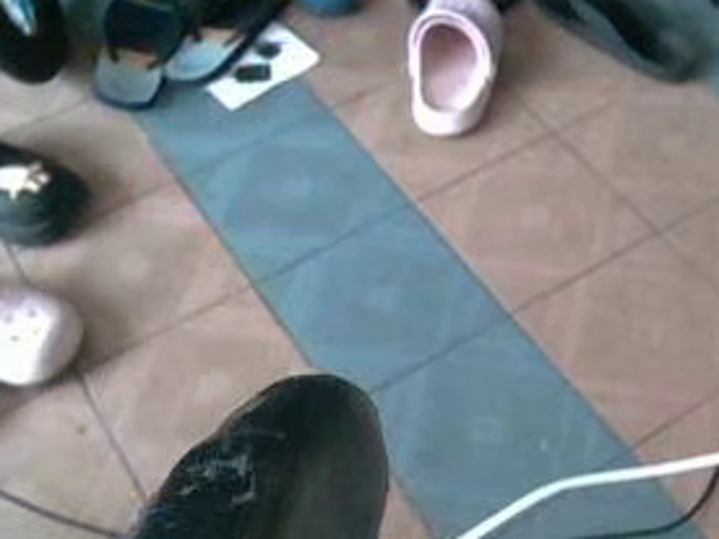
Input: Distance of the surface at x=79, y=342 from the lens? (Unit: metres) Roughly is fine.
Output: Around 1.09 m
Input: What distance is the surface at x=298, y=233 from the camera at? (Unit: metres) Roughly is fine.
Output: Around 1.14 m
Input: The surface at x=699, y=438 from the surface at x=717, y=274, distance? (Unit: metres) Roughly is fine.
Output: Around 0.19 m
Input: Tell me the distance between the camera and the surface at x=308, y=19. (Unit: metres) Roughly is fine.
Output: Around 1.36 m
